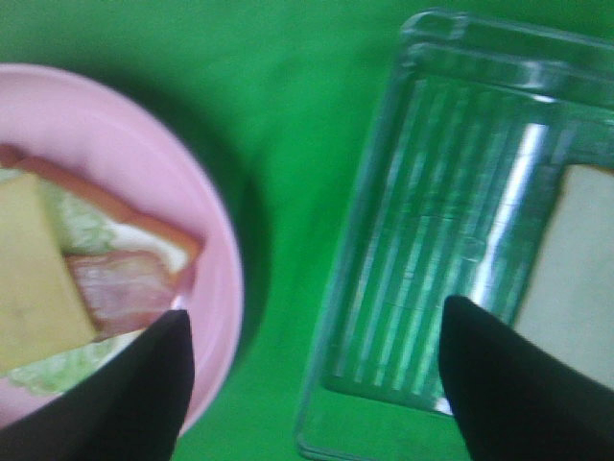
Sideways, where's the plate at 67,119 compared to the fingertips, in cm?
11.6 cm left.
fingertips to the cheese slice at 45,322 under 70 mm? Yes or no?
No.
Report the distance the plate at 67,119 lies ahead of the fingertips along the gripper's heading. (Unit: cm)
14.1 cm.
